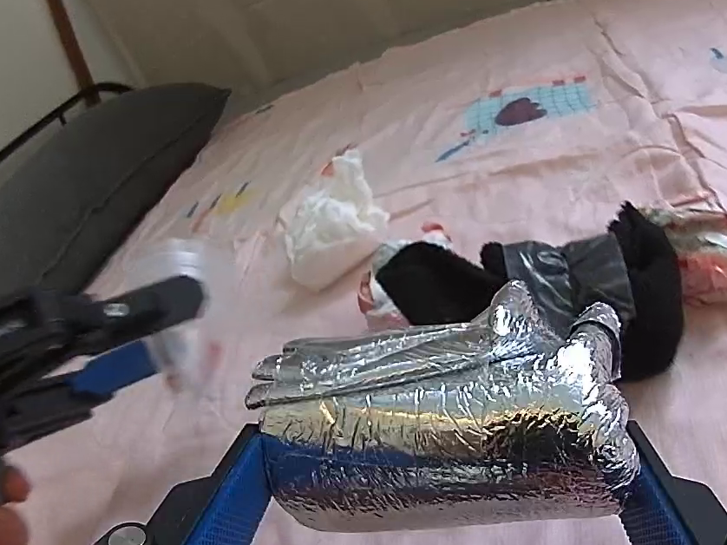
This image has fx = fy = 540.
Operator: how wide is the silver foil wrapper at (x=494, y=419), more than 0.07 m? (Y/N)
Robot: N
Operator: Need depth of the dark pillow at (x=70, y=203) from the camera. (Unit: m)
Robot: ~0.563 m
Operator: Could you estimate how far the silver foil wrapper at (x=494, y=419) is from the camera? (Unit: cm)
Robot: ~9.8 cm
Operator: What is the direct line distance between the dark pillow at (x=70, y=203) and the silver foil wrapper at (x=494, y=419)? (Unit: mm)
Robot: ~678 mm
